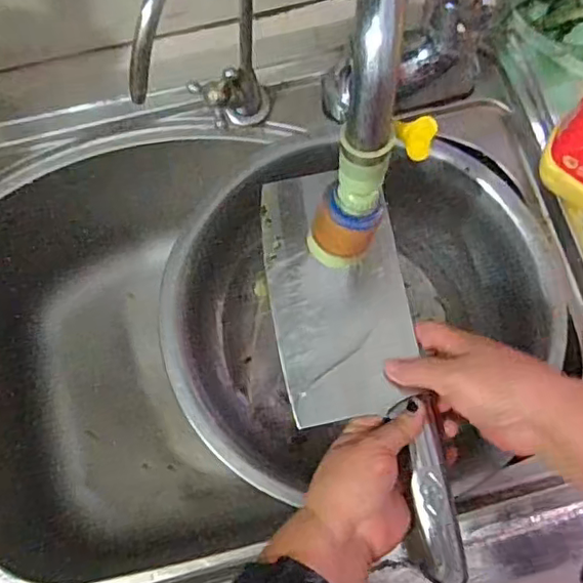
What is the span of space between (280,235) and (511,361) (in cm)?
19.4

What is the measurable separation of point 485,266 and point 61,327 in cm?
43.7

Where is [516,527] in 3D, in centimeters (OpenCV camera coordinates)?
(16.6, 17.4, 44.0)

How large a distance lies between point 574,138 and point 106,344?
19.43 inches

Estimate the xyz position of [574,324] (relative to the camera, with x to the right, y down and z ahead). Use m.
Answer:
(0.234, 0.029, 0.507)

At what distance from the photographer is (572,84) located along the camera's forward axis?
0.53 metres

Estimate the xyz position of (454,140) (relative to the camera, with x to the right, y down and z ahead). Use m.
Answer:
(0.147, -0.133, 0.562)

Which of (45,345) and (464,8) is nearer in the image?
(464,8)

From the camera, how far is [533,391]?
36.4 cm

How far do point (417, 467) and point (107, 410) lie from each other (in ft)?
1.23

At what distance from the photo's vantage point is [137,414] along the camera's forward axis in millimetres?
661

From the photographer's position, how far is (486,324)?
0.57 m

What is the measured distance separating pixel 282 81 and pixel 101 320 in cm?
32.0

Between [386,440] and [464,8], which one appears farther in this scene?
[464,8]

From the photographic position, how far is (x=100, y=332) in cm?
67.0

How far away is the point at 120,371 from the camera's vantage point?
669 mm

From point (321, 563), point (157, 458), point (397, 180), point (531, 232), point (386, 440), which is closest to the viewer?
point (321, 563)

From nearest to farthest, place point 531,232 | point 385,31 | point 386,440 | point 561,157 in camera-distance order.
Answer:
point 385,31 < point 386,440 < point 561,157 < point 531,232

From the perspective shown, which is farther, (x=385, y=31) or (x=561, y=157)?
(x=561, y=157)

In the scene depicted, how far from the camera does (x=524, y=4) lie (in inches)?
22.39

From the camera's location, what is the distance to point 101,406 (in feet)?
2.13

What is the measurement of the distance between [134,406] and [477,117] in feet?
1.49

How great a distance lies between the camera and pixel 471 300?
1.894 feet
